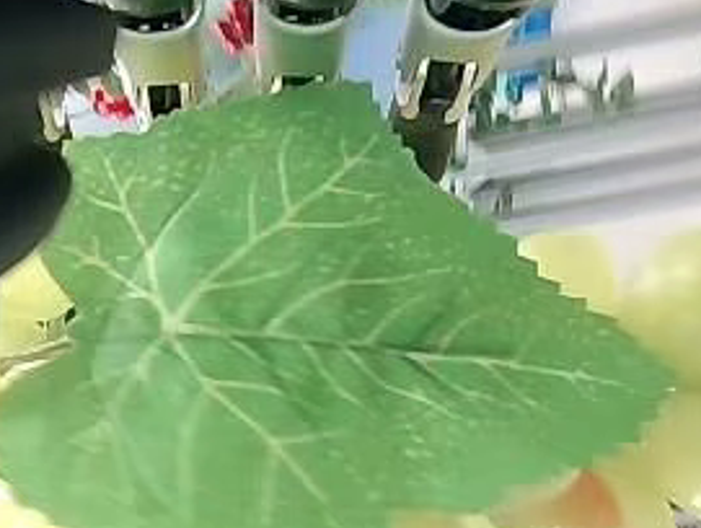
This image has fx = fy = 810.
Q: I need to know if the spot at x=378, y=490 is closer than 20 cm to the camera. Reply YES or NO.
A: YES
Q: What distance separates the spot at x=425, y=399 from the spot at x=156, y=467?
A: 3.7 cm
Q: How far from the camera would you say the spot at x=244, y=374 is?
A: 10.8 cm
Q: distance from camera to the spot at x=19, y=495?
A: 10.0 cm
